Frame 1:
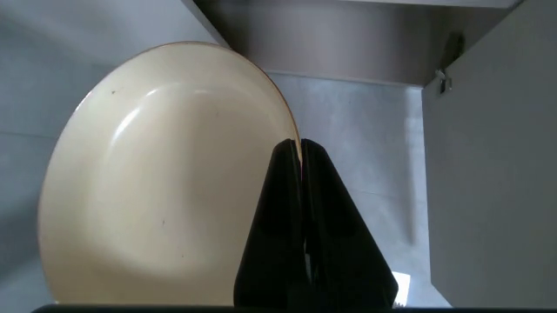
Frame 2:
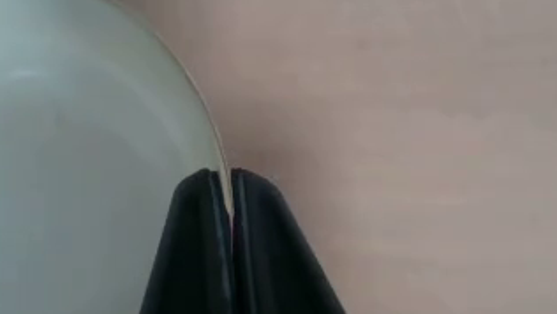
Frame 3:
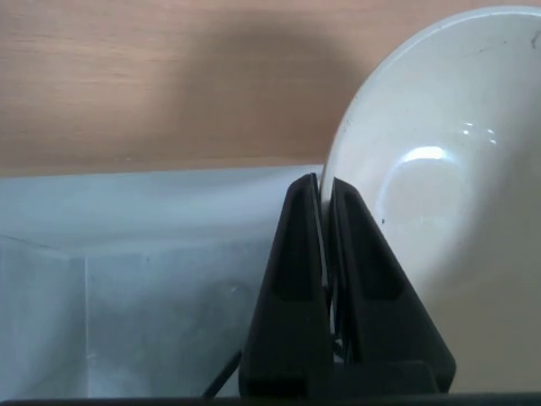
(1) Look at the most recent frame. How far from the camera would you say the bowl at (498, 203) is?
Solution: 17.1 centimeters.
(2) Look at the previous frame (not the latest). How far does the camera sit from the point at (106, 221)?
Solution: 14.8 centimeters.
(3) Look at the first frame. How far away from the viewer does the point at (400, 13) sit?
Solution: 57.3 centimeters.
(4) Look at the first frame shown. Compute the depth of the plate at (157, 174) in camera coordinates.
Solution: 15.9 centimeters.
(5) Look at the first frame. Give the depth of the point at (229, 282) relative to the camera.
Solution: 13.9 centimeters.
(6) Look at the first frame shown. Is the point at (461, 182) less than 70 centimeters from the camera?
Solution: Yes.
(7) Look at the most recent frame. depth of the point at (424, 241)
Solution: 17.3 centimeters.
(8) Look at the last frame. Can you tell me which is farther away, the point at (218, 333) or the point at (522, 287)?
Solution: The point at (218, 333).
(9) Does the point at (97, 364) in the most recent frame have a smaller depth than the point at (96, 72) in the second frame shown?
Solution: No.
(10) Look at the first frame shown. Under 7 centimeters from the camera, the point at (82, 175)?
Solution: No.
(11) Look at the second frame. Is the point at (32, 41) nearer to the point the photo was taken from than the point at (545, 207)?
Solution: Yes.
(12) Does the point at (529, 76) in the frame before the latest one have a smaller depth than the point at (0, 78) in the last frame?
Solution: No.
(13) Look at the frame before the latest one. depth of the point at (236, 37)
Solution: 22.7 centimeters.
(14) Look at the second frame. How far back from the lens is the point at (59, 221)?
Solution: 14.9 centimeters.
